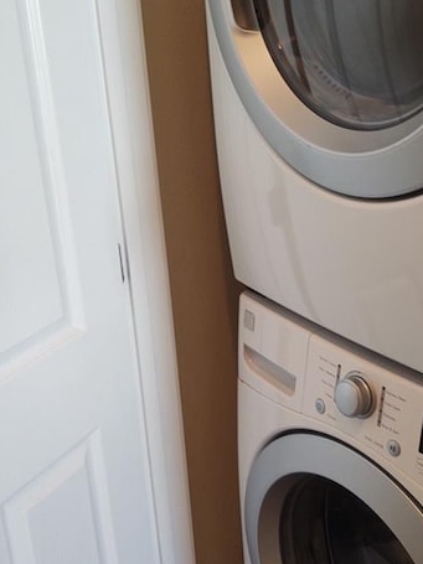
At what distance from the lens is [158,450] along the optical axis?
131cm

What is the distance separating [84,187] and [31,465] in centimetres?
37

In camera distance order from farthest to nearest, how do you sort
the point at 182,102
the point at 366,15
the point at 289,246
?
the point at 182,102, the point at 289,246, the point at 366,15

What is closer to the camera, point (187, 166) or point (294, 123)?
point (294, 123)

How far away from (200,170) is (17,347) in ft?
1.49

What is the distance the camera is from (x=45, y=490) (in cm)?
108

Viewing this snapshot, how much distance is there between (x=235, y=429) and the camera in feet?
4.95

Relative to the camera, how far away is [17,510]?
1.04m

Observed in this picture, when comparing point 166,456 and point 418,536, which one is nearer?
point 418,536

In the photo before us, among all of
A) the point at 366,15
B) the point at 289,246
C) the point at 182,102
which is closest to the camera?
the point at 366,15

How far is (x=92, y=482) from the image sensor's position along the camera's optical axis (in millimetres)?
1173

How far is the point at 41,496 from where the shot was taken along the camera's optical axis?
1.07m

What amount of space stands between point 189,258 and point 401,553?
0.57 m

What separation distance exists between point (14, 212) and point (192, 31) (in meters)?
0.45

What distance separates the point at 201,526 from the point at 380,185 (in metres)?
0.89

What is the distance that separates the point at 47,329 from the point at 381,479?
474 mm

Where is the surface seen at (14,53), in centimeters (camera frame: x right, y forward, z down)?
(-23, 93, -27)

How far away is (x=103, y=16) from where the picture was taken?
105 centimetres

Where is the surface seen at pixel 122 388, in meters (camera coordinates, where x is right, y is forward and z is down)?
(-0.13, 1.20, 0.16)

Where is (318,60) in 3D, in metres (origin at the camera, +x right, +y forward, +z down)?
(0.13, 0.95, -0.27)

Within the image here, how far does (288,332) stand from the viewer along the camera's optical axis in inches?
44.0

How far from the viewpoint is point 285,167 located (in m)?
0.99

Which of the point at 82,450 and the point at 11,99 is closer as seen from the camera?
the point at 11,99
